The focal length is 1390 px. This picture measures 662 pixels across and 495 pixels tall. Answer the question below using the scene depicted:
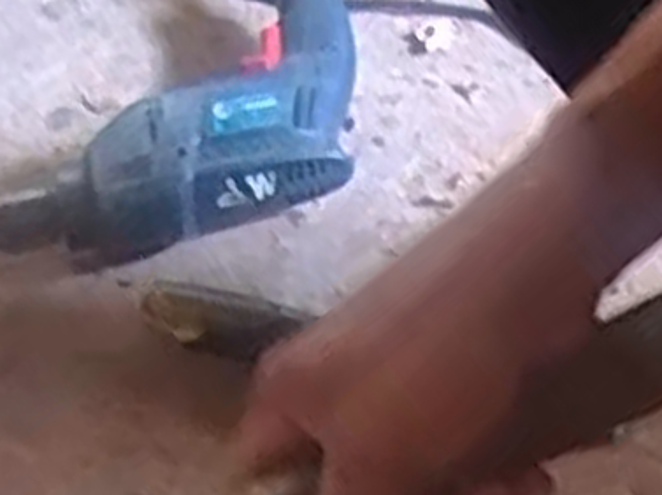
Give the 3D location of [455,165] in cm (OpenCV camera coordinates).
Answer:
(7.3, -4.8, 81.6)

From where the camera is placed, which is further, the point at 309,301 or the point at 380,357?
the point at 309,301

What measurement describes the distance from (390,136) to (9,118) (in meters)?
0.238

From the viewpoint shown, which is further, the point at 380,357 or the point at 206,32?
the point at 206,32

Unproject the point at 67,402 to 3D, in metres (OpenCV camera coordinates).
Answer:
(-0.131, 0.077, 0.700)

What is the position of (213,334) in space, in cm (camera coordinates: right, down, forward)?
(-6.0, 4.4, 71.3)

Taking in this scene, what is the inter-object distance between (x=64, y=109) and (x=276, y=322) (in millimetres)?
236

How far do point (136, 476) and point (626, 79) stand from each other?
0.363m

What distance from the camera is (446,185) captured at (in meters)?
0.808

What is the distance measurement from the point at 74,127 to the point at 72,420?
22.6 centimetres

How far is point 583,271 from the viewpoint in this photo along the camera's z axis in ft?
1.313

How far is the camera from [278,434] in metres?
0.410

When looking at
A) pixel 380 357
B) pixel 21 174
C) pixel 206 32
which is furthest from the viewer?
pixel 206 32

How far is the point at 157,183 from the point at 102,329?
0.273 feet

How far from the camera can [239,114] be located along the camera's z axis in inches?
29.79

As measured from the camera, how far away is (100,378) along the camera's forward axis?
0.708m

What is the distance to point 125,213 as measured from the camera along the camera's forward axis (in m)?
0.754

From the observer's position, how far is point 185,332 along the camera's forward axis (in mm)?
711

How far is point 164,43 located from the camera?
90.2 centimetres

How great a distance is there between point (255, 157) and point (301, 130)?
0.031 m

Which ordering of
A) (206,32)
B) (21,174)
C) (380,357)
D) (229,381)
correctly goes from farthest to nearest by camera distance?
(206,32) → (21,174) → (229,381) → (380,357)

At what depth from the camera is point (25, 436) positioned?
0.690 meters

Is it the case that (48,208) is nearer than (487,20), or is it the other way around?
(48,208)
